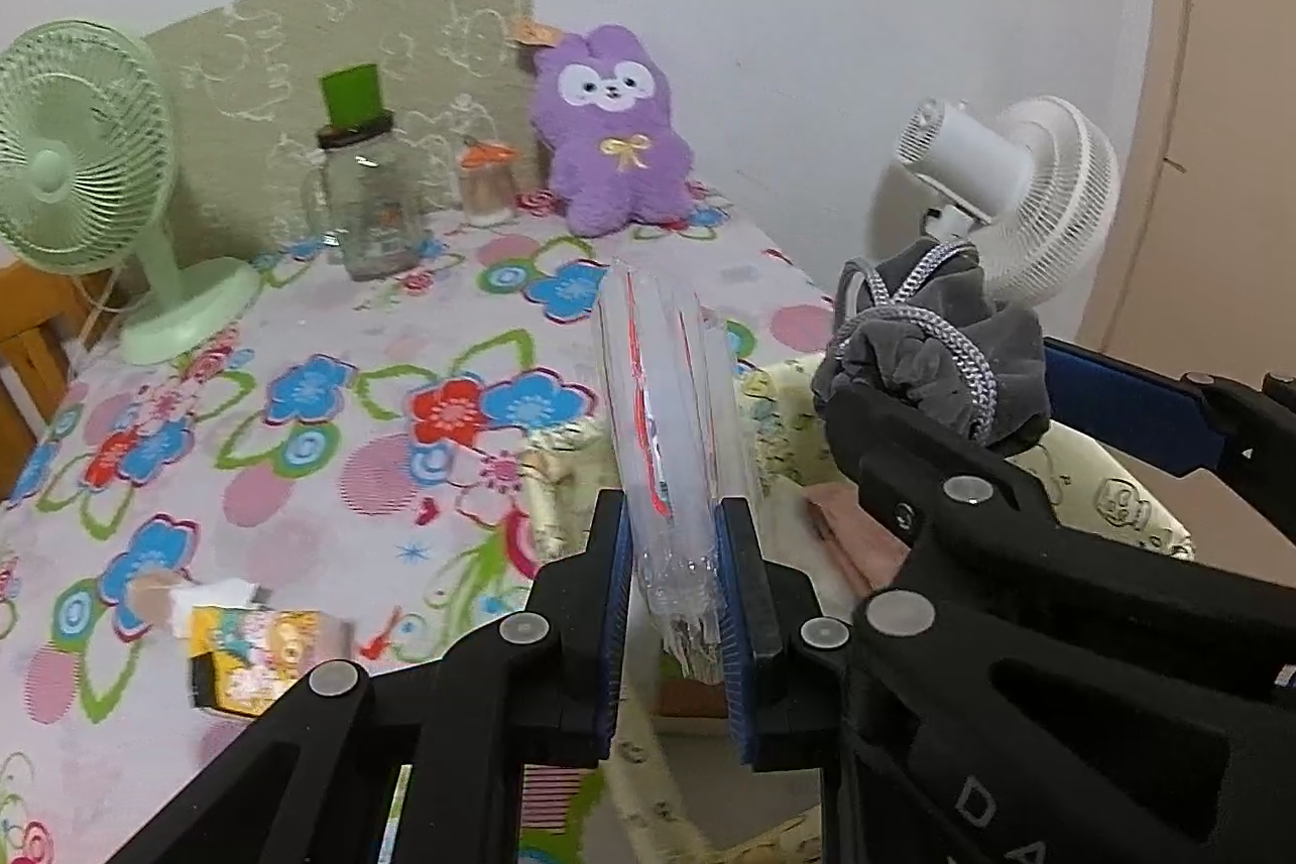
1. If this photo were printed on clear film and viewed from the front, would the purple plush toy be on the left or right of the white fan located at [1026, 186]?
left
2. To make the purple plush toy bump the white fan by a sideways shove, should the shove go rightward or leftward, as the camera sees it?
rightward
